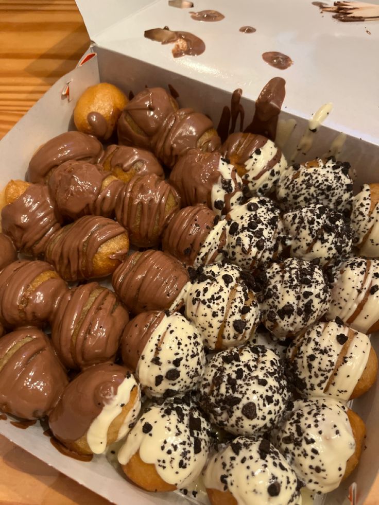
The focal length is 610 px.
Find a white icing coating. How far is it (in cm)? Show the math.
Pixel: (253, 473)
Opposite edges: (210, 459), (298, 491)
Size in the image = √((298 − 210)² + (491 − 459)²) = 94 px
Real size ≈ 4.0 cm
Distance = focal length × real size / size in the image = 610 × 4.0 / 94 = 26.0 cm
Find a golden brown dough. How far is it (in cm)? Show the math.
Pixel: (87, 248)
Opposite edges: (46, 260), (127, 237)
Size in the image = √((127 − 46)² + (260 − 237)²) = 84 px
Real size ≈ 4.4 cm
Distance = focal length × real size / size in the image = 610 × 4.4 / 84 = 32.0 cm
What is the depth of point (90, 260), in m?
0.313
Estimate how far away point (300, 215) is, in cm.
31.8
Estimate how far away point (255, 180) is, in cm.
34.6
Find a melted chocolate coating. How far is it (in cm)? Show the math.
Pixel: (87, 326)
Opposite edges: (74, 367), (101, 286)
Size in the image = √((101 − 74)² + (367 − 286)²) = 85 px
Real size ≈ 4.1 cm
Distance = focal length × real size / size in the image = 610 × 4.1 / 85 = 29.4 cm
